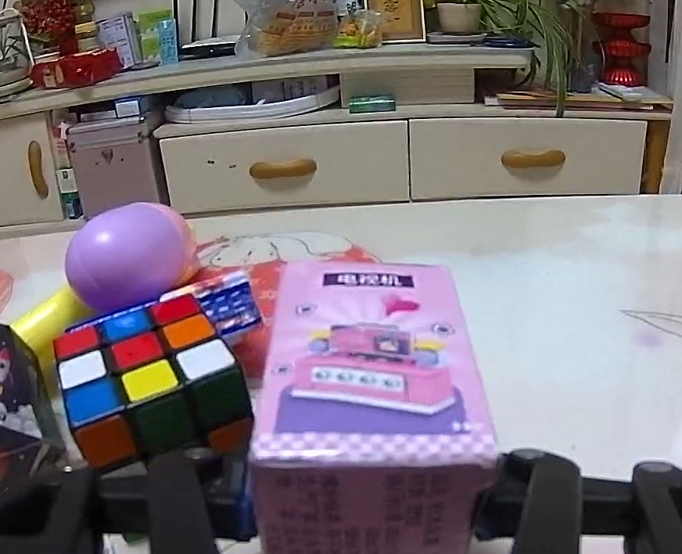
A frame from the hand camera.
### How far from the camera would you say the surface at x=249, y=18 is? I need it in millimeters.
1042

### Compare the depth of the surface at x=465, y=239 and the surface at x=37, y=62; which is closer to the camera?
surface at x=465, y=239

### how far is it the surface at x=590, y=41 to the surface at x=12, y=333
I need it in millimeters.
1231

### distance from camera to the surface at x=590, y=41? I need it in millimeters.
1084

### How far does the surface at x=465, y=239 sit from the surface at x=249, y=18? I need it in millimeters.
926

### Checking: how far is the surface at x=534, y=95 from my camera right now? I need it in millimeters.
1047

